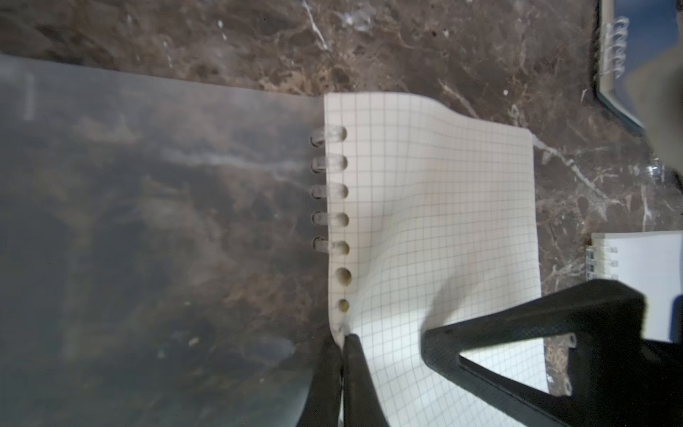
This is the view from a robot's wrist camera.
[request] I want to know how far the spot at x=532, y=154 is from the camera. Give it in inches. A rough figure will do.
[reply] Approximately 6 in.
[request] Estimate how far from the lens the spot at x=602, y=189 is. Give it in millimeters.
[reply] Approximately 201 mm.
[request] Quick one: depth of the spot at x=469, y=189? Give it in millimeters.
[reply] Approximately 130 mm.
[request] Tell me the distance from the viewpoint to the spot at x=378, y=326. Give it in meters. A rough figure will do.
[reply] Approximately 0.11 m.
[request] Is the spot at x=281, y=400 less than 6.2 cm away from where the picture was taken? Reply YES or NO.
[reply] NO.
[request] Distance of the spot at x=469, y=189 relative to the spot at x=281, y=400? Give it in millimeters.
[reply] Approximately 127 mm.
